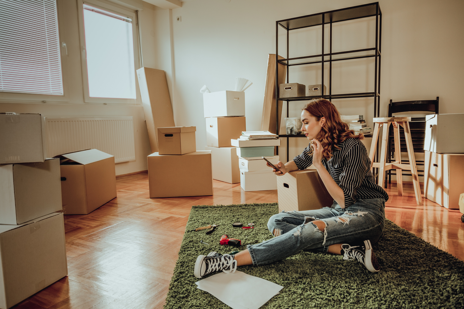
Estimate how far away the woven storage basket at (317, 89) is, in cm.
315.8
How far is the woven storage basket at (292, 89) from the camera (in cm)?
329.5
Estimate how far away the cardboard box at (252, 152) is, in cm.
303.3
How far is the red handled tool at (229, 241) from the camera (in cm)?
163.3
